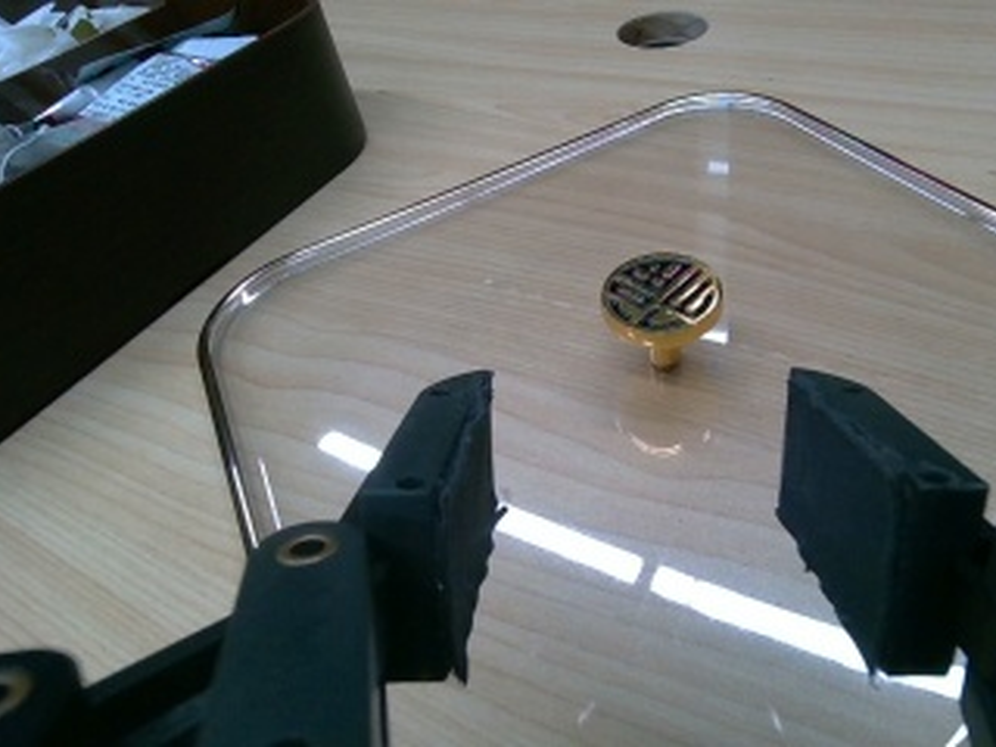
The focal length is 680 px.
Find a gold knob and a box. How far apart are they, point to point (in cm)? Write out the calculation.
Gold knob: pixel (661, 294), depth ≈ 18.3 cm
Box: pixel (85, 244), depth ≈ 22.1 cm
Offset in the image plane ≈ 18.6 cm
Depth offset = 22.1 - 18.3 = 3.8 cm
Distance = √(offset in the image plane² + depth offset²) = √(18.6² + 3.8²) = 19.0 cm
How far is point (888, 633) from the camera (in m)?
0.074
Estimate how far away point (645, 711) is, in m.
0.141
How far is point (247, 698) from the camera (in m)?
0.049
